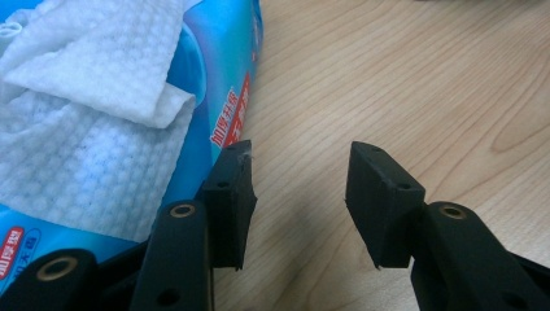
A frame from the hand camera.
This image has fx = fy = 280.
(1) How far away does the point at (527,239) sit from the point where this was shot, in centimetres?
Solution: 11.6
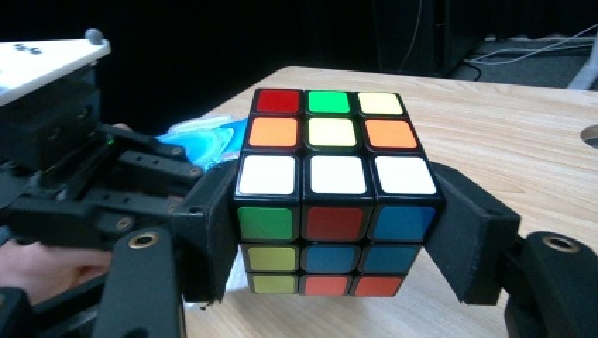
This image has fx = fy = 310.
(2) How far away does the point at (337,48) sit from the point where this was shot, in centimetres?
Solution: 147.0
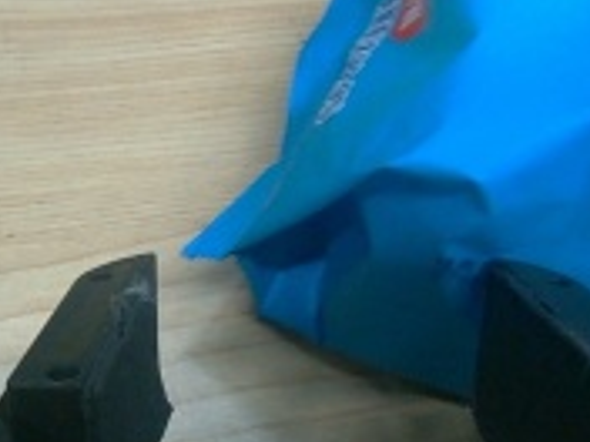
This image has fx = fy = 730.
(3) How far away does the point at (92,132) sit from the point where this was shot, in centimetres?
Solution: 17.8
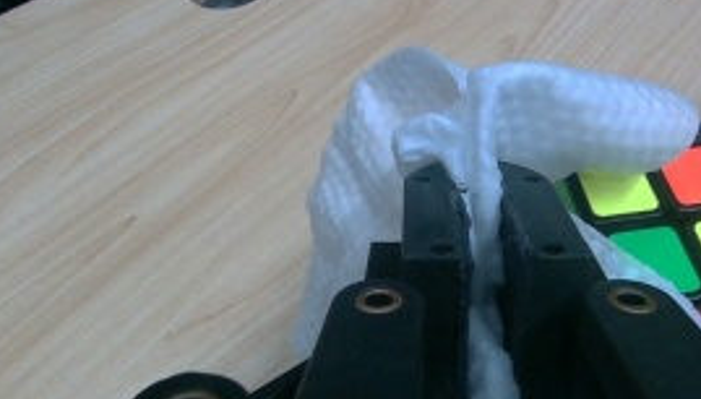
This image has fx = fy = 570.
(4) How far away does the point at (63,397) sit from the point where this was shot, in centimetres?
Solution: 21.1
